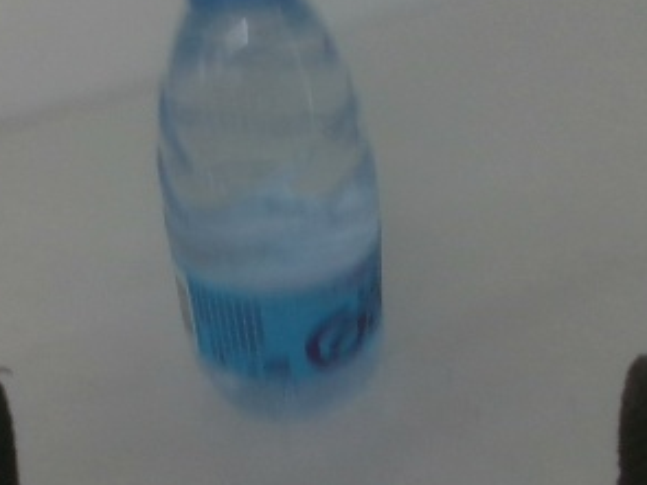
[request] How far apart are the surface at 623,200 and the bottle at 266,185 in real space, point to point?
[reply] 18.3 cm
[request] what depth is the surface at 406,170 at
[reply] 42.1 cm
[request] What's the depth to the bottle at 266,185?
[reply] 27.0 cm
[request] the depth at the surface at 623,200?
[reply] 39.5 cm
